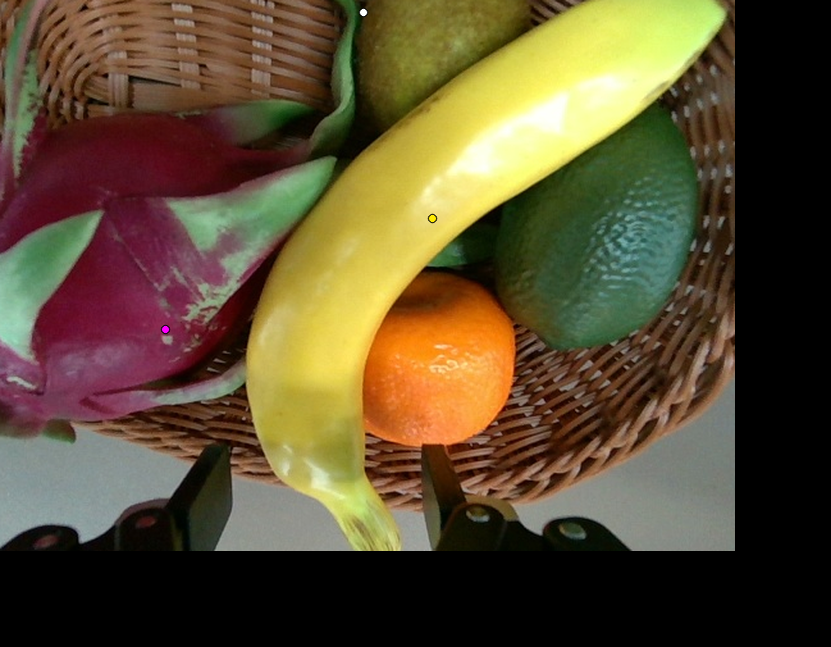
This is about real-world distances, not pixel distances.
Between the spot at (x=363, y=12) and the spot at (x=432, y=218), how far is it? Roughly 9.2 centimetres.
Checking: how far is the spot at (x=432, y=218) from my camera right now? Roughly 14.2 centimetres.
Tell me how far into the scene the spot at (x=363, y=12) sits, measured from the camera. Roughly 18.3 centimetres.
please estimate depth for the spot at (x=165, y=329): Roughly 15.5 centimetres.
